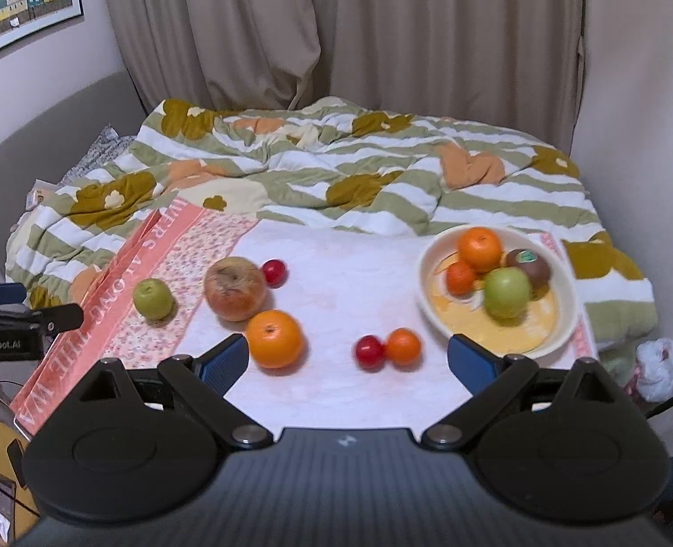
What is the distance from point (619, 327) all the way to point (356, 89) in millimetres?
1336

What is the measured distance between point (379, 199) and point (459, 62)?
0.881 metres

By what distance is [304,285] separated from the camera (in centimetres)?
40.2

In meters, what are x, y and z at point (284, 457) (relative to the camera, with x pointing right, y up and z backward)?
(-0.009, -0.032, -0.052)

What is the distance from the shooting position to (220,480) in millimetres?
44

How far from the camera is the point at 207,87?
129.4 centimetres

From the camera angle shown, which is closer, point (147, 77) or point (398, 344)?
point (398, 344)

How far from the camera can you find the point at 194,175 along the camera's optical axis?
36.92 inches

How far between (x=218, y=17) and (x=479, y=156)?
119.9 cm

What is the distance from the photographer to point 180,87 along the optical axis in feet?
4.375

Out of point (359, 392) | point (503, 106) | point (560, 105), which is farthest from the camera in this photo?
point (503, 106)

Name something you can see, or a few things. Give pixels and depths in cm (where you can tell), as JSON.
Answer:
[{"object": "green apple", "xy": [152, 298], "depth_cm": 35.5}, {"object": "cream bowl", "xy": [560, 329], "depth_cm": 29.9}, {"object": "small red fruit", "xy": [370, 352], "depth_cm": 30.8}, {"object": "large brownish apple", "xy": [234, 289], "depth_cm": 33.5}, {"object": "white bag", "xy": [658, 369]}]

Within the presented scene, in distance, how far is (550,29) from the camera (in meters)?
0.836

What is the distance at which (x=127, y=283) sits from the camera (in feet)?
1.400

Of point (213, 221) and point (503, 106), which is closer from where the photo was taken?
point (213, 221)

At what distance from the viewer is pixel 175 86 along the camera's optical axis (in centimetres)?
133.2

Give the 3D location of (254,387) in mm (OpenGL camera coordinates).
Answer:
(-82, -115, -312)

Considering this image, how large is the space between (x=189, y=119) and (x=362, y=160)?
66.3 cm
